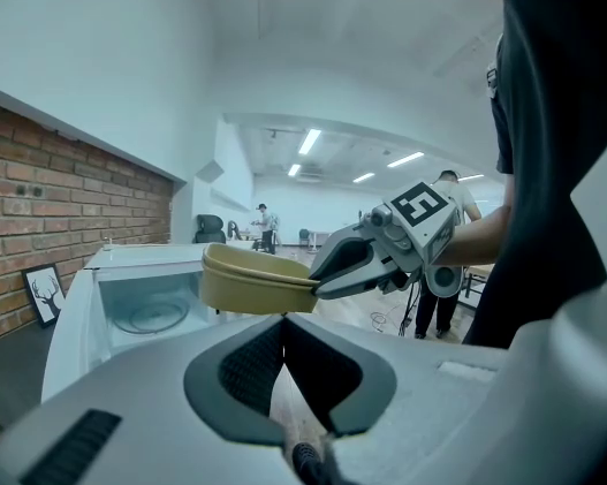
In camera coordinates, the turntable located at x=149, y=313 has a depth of 426 mm.
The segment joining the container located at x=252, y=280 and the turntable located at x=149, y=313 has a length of 552 mm.
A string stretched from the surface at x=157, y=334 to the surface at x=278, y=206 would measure 4566 mm.
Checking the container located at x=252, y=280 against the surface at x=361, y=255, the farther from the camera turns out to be the surface at x=361, y=255.
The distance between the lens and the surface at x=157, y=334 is 356 mm.
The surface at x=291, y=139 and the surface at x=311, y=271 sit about 3902 mm from each other.
